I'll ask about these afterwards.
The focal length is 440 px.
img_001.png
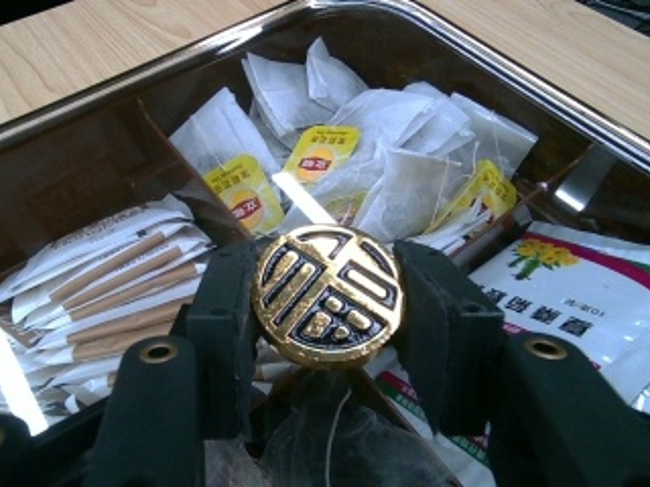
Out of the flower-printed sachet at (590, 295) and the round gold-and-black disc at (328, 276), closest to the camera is the round gold-and-black disc.
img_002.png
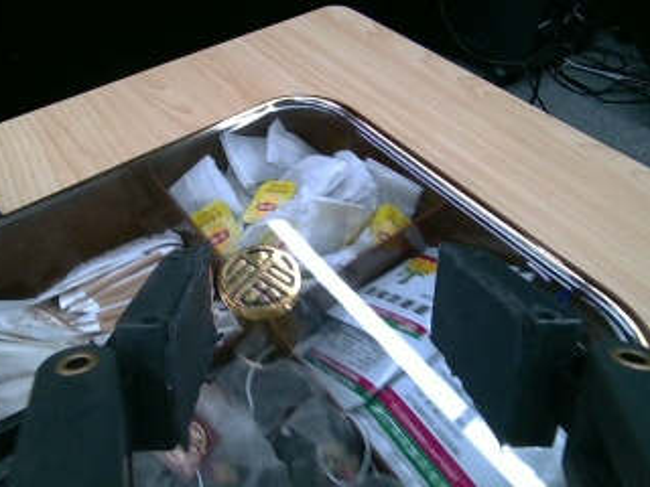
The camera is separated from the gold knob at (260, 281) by 0.173 m.
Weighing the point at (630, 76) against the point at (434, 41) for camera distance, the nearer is the point at (434, 41).
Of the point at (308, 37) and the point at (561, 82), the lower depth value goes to the point at (308, 37).
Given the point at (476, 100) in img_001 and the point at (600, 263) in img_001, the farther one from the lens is the point at (476, 100) in img_001.
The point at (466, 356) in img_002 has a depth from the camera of 0.090 m.
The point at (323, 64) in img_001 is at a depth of 0.206 m.
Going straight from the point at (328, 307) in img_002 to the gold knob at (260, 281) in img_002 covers 0.057 m.
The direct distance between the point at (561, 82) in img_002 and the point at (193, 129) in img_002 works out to 1.709 m.
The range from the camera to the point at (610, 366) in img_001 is 0.129 m.
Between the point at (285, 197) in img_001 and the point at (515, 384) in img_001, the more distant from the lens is the point at (285, 197) in img_001.
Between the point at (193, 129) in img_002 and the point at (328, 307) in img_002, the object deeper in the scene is the point at (193, 129) in img_002.
